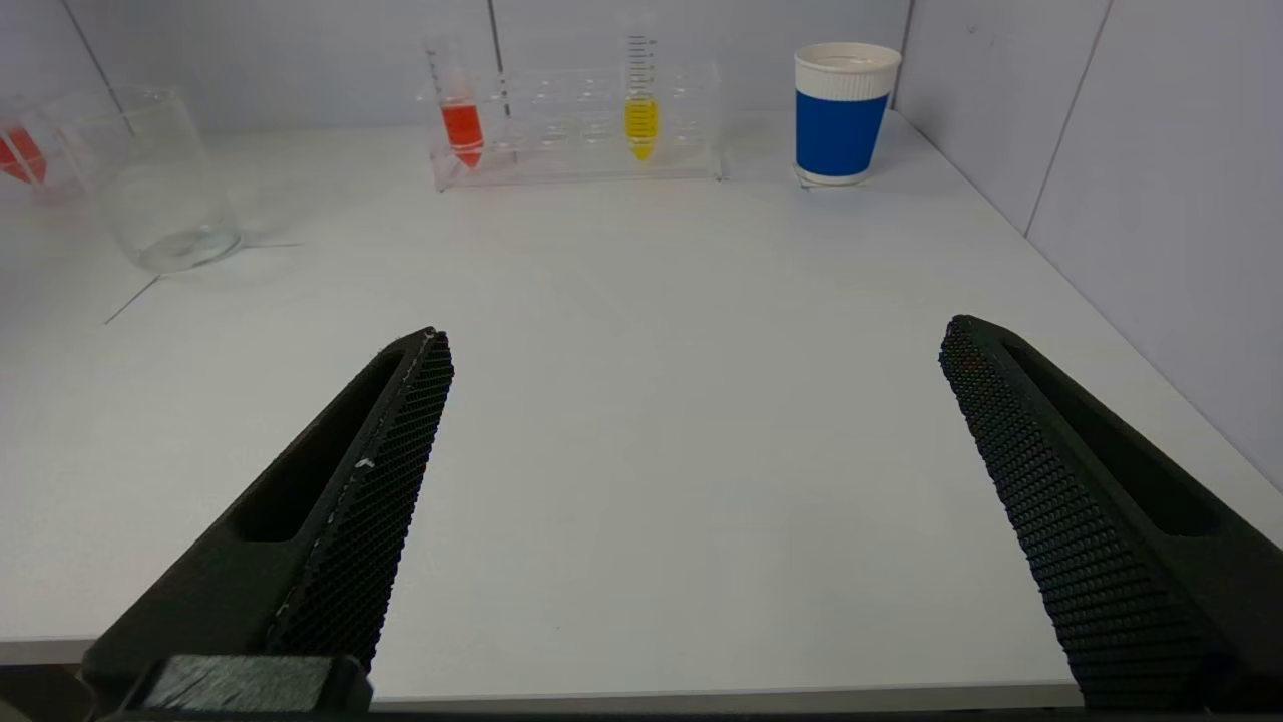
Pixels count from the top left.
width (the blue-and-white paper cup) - 63mm
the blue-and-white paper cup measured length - 107mm
